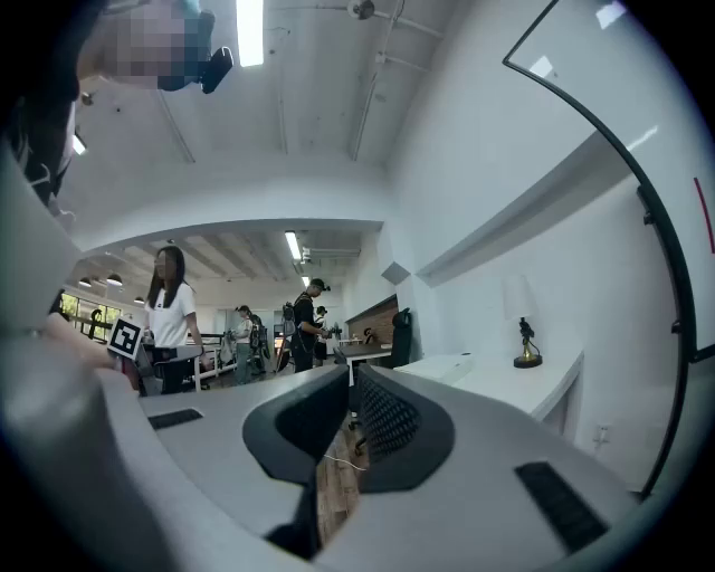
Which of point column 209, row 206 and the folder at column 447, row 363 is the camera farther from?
Point column 209, row 206.
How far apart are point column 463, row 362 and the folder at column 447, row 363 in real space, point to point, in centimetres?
Approx. 7.0 cm.
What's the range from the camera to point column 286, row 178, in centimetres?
Approx. 177.9 cm.
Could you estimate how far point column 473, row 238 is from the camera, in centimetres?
Approx. 92.2 cm.
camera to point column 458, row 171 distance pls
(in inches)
Approx. 34.8 in.
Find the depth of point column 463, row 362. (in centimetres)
Approx. 63.3 cm.
